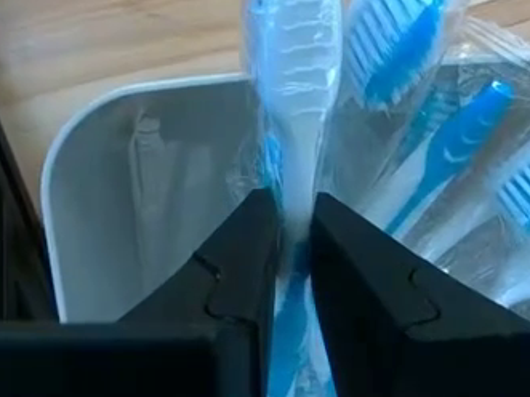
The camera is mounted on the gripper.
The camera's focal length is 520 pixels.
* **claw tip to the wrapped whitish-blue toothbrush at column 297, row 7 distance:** 44mm
